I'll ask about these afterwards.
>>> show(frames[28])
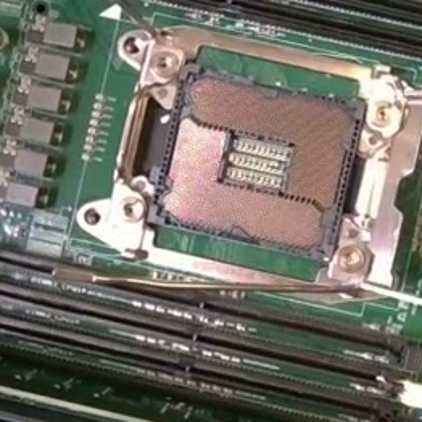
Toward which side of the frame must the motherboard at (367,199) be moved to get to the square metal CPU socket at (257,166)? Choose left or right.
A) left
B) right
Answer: A)
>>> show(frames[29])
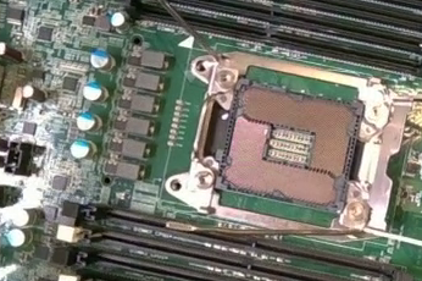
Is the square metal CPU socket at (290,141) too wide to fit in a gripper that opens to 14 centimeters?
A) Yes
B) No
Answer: B)
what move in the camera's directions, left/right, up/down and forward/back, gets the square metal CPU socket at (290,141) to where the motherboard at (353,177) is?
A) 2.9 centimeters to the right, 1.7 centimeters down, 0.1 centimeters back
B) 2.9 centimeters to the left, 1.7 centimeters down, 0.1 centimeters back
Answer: A)
